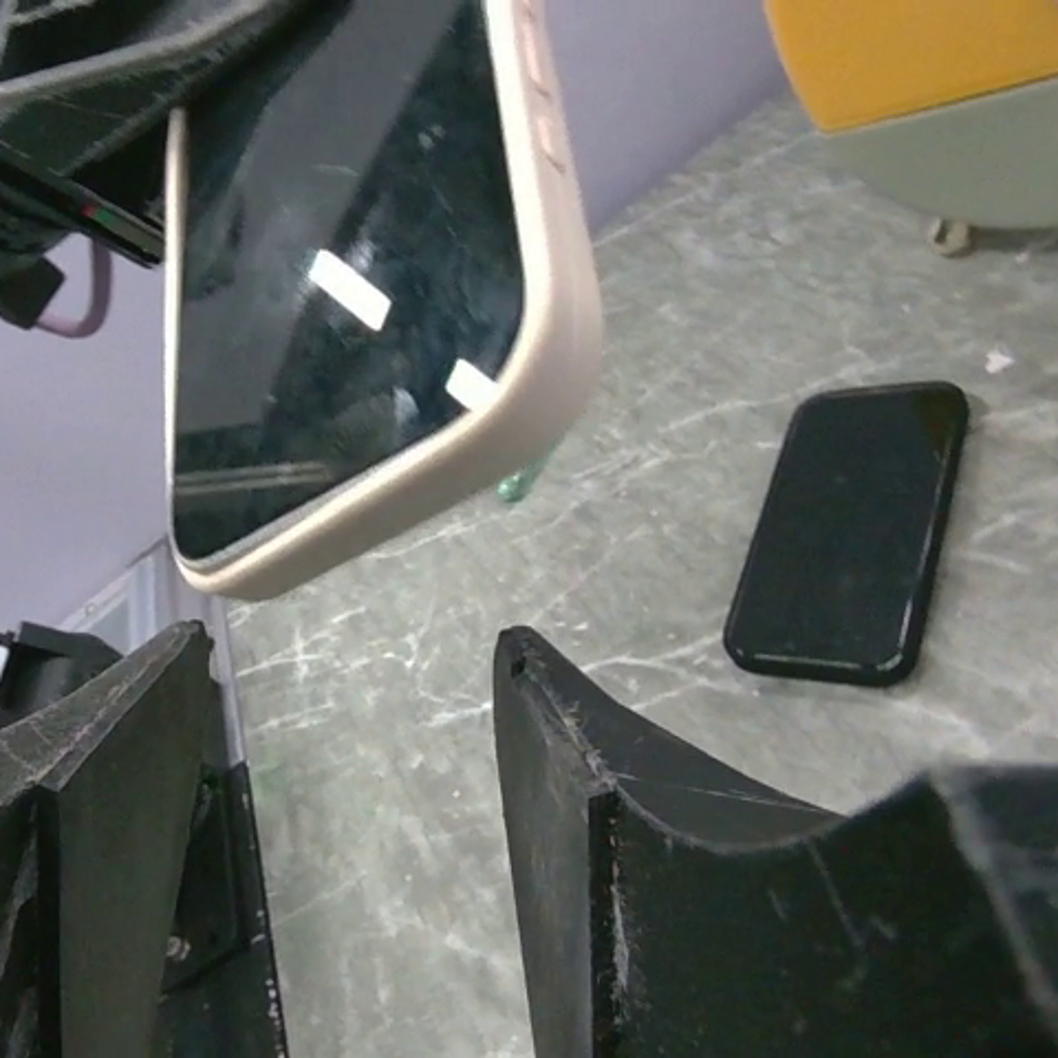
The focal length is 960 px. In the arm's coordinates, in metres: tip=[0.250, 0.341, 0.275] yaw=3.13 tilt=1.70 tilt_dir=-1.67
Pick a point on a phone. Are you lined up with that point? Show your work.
Phone: pixel (836, 583)
Going straight down, the gripper lands at: (352, 644)
Offset right in the image ≈ 0.064 m
Offset up in the image ≈ 0.182 m
Image right, in the arm's axes = (cos(yaw), sin(yaw)) = (cos(3.13), sin(3.13)) = (-1.000, 0.012)
Image up, in the arm's axes = (-sin(yaw), cos(yaw)) = (-0.012, -1.000)
Move = offset right · image right + offset up · image up = 0.064 · (-1.000, 0.012) + 0.182 · (-0.012, -1.000) = (-0.066, -0.181) m
Goal = tip + move = (0.250, 0.341) + (-0.066, -0.181) = (0.184, 0.160) m
Length of the move = √((-0.066)² + (-0.181)²) = 0.193 m
Lined up (within 0.02 m)? 0.193 ≥ 0.02, so no
